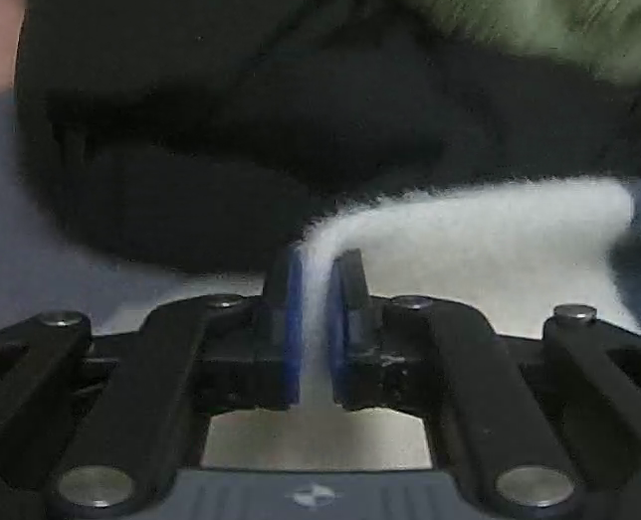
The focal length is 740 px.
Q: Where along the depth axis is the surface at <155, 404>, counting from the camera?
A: Depth: 81 mm.
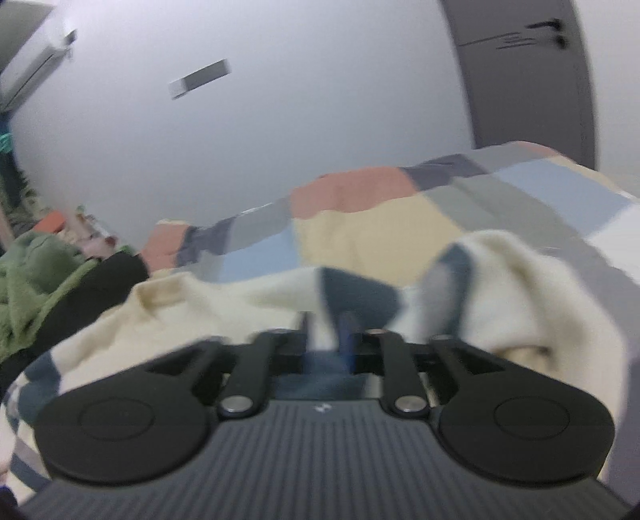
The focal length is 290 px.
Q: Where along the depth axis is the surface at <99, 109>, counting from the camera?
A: Depth: 1299 mm.
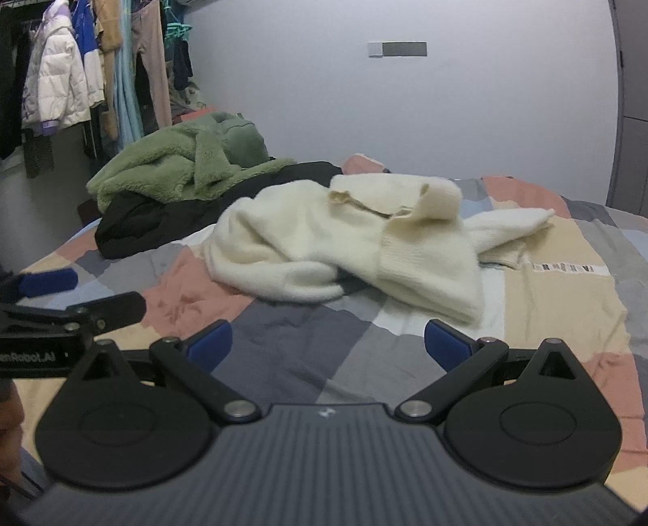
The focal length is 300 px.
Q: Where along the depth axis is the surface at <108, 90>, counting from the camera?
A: Depth: 1083 mm.
